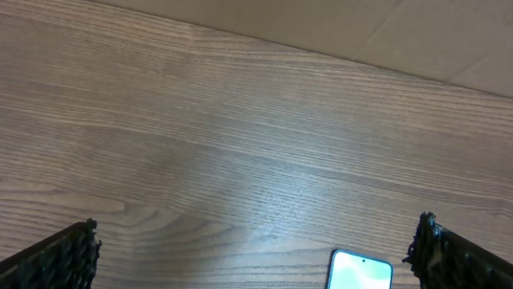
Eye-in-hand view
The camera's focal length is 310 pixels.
The approach depth from the fingertips to the phone is about 18.8 cm.
Relative to my fingers, the phone is on my right.
On the wrist cam picture, the phone is away from where the fingers aim, vertically, by 24.6 cm down.
